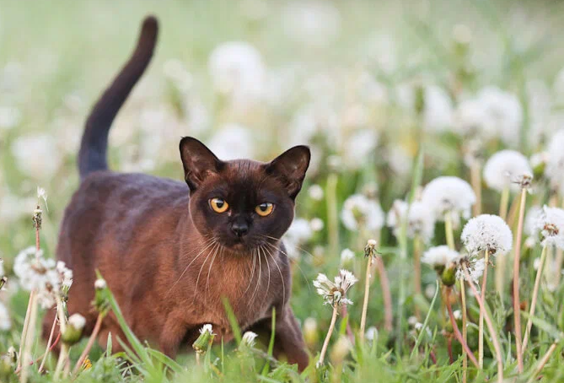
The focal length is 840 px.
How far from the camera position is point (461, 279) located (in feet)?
7.16

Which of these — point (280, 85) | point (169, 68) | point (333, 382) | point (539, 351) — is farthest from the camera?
point (280, 85)

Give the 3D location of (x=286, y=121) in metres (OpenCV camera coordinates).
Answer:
(0.03, -0.44, 5.29)

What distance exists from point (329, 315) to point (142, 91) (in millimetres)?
3309

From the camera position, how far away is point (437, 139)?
4.36 m

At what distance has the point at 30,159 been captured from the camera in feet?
14.1

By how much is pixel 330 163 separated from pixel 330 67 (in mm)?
3382

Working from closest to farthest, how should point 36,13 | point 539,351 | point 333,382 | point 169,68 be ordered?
point 333,382, point 539,351, point 169,68, point 36,13

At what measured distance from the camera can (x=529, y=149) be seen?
12.5ft

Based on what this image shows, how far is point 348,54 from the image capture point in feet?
22.4

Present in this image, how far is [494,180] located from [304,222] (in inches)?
30.5

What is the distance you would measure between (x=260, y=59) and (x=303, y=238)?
1.77 metres

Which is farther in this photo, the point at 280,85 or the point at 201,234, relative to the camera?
the point at 280,85

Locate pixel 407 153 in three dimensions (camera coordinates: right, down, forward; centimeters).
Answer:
(63, -19, 422)

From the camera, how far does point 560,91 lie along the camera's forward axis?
16.5 feet

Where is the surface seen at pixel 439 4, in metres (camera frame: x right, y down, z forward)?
(0.99, -1.17, 5.28)

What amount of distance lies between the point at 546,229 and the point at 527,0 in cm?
637

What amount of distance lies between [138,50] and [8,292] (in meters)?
1.06

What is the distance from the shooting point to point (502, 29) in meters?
3.72

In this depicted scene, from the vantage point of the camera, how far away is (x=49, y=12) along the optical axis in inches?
280

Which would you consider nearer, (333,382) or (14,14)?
(333,382)

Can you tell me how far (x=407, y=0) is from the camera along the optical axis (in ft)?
18.6

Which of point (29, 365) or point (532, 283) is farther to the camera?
point (532, 283)
